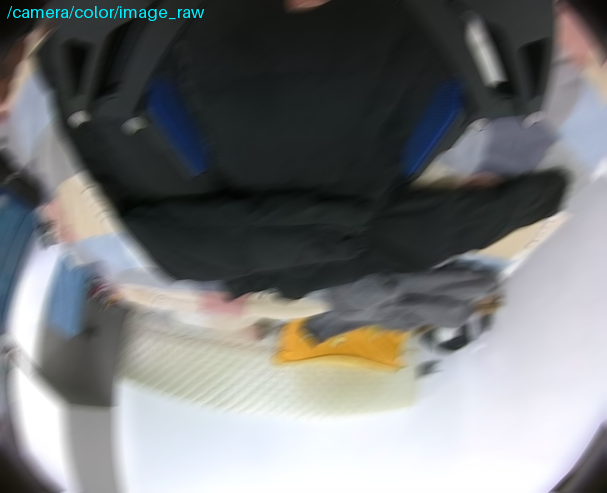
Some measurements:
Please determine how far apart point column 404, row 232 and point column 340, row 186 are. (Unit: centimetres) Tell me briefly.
Straight line: 14.2 cm.
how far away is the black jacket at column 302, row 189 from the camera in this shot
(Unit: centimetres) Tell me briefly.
Depth: 30.7 cm.
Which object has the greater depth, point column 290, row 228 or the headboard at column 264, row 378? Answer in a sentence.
That's the headboard at column 264, row 378.
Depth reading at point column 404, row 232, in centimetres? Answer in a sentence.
I'd estimate 36.1 cm.
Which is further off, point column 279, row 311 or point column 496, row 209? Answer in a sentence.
It's point column 279, row 311.
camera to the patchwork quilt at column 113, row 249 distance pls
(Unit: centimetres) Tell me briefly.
Approximately 53.3 cm.
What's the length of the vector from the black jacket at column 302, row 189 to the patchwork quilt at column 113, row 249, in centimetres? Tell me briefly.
Roughly 63.4 cm in a straight line.
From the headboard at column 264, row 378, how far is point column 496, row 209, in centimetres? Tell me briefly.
approx 115.2 cm
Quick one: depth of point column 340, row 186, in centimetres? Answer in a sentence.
Its depth is about 30.5 cm.
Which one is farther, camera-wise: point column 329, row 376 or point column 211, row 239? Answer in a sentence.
That's point column 329, row 376.
